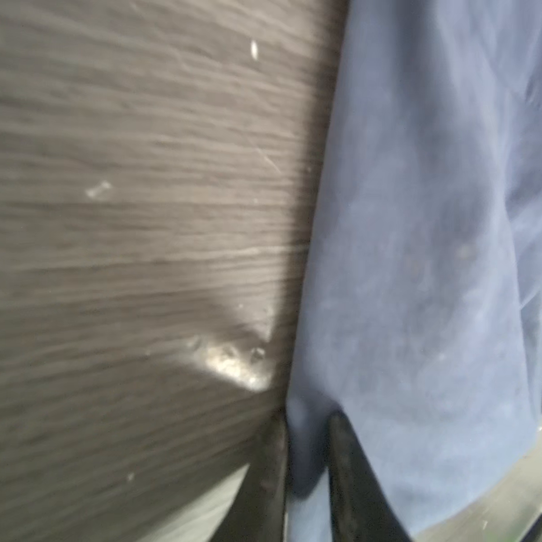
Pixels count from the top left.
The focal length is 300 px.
Operator: How far is it from the fingertips to the cloth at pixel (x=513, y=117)?
Robot: approximately 11.3 centimeters
